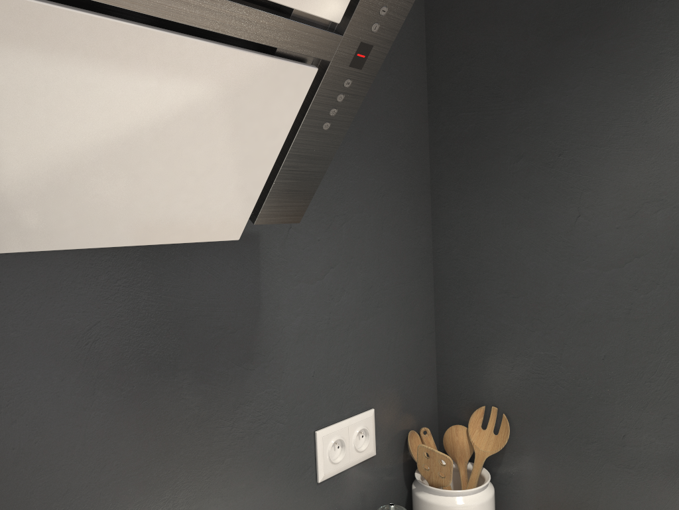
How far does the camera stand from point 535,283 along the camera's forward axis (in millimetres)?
1050

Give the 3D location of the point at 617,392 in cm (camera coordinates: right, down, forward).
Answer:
(46, 23, 97)

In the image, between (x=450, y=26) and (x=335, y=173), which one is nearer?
(x=335, y=173)

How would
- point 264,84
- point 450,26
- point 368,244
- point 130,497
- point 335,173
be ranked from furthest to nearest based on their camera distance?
point 450,26 → point 368,244 → point 335,173 → point 130,497 → point 264,84

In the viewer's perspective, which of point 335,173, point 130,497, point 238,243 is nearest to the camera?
point 130,497

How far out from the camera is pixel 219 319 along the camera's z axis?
811mm

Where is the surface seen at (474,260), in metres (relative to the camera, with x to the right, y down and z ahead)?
(0.26, 0.01, 1.13)

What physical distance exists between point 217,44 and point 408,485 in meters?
0.91

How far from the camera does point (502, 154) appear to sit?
1.08 meters

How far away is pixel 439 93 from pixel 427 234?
0.28 meters

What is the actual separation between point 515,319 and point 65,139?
83cm

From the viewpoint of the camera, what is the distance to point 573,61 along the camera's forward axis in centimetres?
98

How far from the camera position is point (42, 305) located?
640mm

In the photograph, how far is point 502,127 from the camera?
1.07 metres

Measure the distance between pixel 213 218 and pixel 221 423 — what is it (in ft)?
0.99

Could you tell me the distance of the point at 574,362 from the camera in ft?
3.32

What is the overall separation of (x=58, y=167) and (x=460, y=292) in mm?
814

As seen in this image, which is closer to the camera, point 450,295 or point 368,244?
point 368,244

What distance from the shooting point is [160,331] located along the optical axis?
0.74 m

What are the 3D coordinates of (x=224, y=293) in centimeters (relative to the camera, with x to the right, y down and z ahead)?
(-16, 5, 82)

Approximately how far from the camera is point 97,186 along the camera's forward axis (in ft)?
1.85

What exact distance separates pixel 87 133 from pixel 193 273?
0.96 ft

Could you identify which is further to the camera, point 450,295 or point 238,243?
point 450,295
